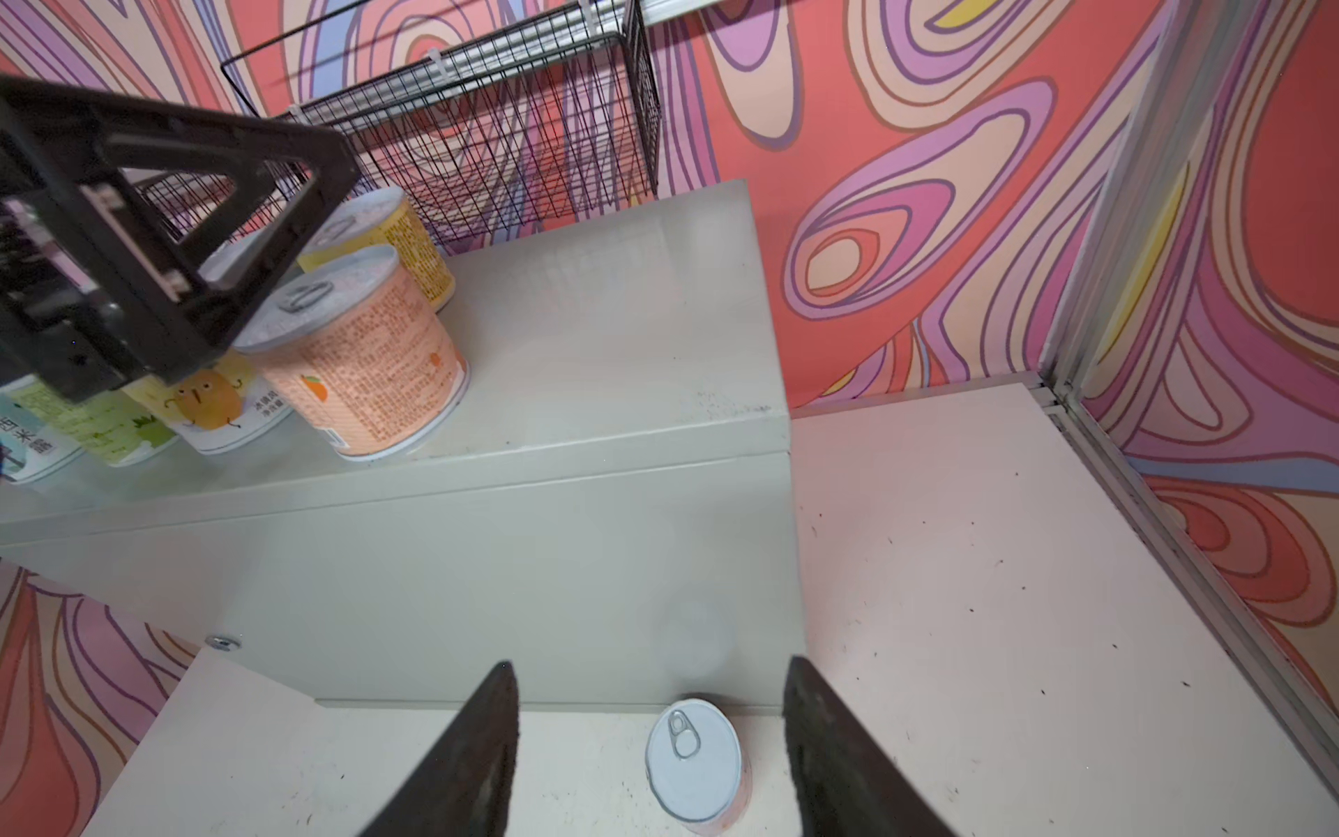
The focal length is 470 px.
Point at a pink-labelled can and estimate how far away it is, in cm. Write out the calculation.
Location: (696, 761)
Edge pixels: (648, 780), (744, 756)
Size in the image = sqrt((744 - 648)^2 + (780 - 756)^2) = 99 px
Real size: about 7.5 cm
Distance = focal length * real size / size in the image = 470 * 7.5 / 99 = 35.6 cm
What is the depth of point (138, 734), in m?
0.625
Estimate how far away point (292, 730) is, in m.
0.530
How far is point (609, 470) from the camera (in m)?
0.198
